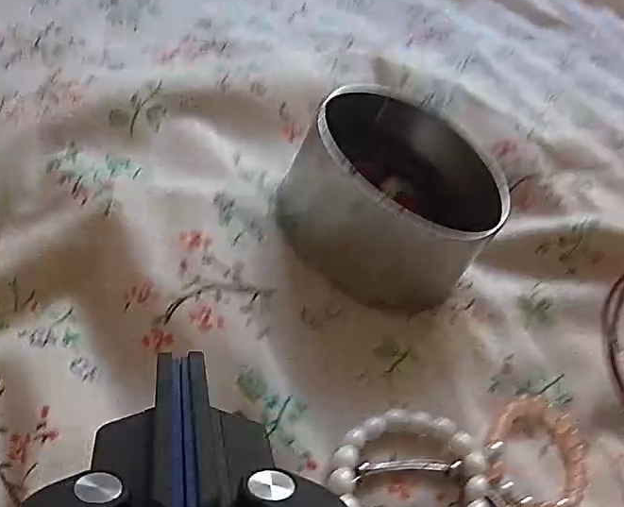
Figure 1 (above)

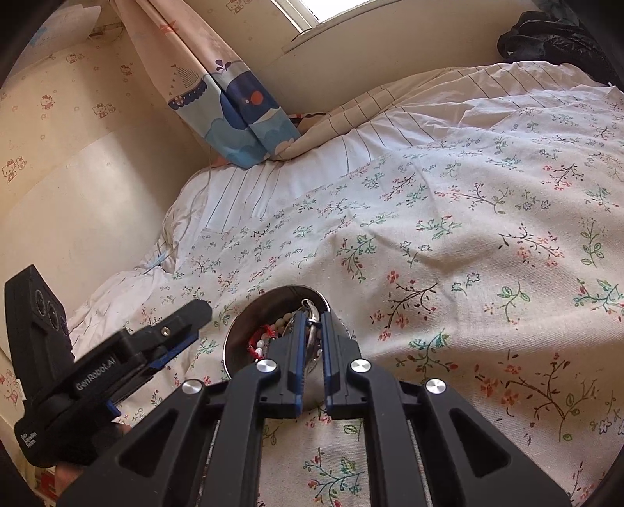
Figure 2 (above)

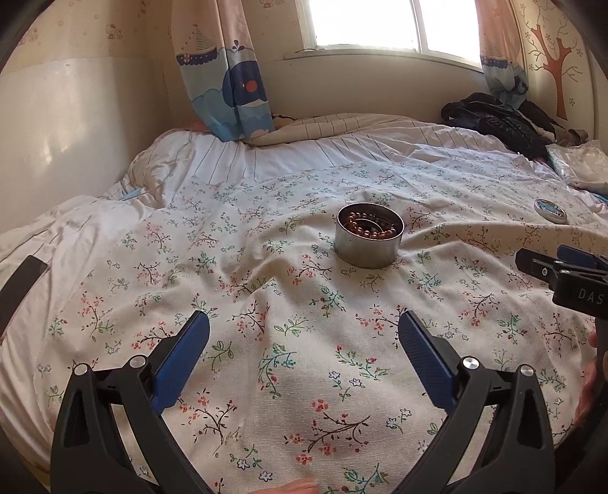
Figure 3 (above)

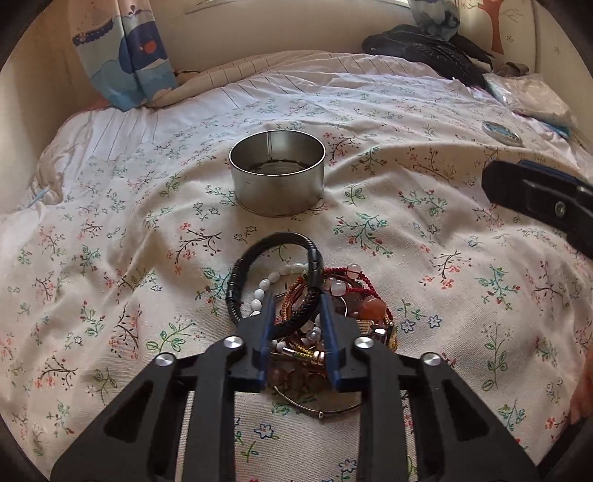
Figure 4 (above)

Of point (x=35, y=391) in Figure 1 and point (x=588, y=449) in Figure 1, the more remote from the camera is point (x=588, y=449) in Figure 1.
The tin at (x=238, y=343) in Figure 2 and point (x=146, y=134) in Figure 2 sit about 46.2in from each other.
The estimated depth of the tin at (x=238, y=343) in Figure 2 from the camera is 7.8in.
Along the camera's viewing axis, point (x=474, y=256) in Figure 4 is 5.7in out.
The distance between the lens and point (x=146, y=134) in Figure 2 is 32.1in.
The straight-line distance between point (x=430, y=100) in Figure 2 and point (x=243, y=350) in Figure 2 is 25.7in.
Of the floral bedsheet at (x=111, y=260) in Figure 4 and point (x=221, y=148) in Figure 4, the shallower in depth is the floral bedsheet at (x=111, y=260) in Figure 4.
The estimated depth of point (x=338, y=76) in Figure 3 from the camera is 36.0in.
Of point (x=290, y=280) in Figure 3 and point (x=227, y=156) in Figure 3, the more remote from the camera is point (x=227, y=156) in Figure 3.
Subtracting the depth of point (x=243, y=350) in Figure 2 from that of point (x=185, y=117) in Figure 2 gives 21.3in.
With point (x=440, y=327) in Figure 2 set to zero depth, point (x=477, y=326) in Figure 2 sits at -0.9in.
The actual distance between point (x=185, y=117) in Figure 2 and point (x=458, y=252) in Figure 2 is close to 40.7in.
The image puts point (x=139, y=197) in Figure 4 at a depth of 10.7in.
